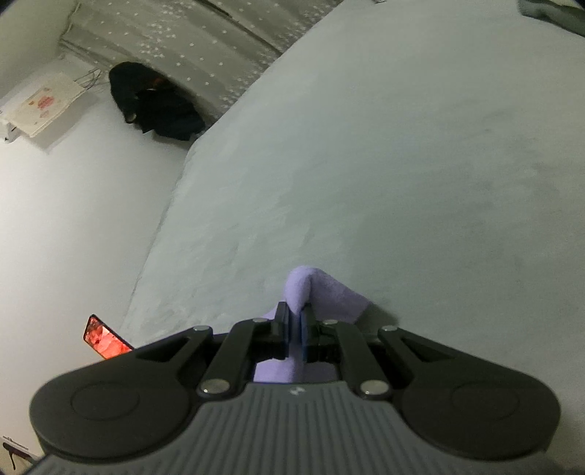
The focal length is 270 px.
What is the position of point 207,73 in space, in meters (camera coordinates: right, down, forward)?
(-0.785, -1.532, 2.034)

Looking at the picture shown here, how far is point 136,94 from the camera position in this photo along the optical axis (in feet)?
5.992

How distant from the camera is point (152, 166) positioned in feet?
6.982

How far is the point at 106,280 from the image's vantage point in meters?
1.542

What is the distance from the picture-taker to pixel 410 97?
0.276m

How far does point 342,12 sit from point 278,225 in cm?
102.5

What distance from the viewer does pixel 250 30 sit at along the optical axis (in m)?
1.727

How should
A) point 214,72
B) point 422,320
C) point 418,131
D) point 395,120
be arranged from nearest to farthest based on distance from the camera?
1. point 422,320
2. point 418,131
3. point 395,120
4. point 214,72

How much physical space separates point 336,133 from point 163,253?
32.15 inches

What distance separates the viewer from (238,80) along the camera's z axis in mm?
2112

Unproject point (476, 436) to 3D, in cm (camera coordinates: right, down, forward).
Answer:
(3.6, 3.8, 3.4)

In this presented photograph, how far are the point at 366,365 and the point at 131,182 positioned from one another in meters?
2.378

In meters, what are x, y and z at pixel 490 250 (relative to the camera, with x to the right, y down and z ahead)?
(0.129, 0.005, 0.146)

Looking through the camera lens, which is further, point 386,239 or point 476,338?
point 386,239

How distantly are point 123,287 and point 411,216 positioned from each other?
1925 millimetres

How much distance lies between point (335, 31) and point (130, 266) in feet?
6.121

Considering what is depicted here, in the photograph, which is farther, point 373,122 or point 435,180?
point 373,122

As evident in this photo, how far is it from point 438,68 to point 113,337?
658 millimetres

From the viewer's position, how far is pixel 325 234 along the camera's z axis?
28.9 centimetres

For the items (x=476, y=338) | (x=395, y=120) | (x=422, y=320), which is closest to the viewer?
(x=476, y=338)

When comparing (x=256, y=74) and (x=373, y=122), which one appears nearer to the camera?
(x=373, y=122)

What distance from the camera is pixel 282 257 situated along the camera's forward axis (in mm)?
331

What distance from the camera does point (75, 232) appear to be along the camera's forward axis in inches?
58.16
